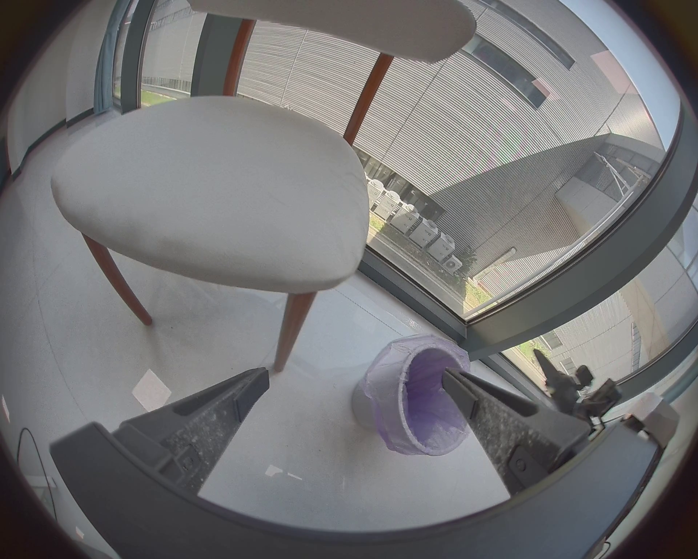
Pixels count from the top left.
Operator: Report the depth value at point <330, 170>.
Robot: about 16.4 centimeters
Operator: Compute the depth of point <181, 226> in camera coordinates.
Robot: about 8.0 centimeters
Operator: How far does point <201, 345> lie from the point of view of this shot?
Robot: about 37.9 centimeters
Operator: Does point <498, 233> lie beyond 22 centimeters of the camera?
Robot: yes
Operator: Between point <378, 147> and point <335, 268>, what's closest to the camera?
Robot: point <335, 268>
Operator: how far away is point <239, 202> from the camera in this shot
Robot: about 10.2 centimeters
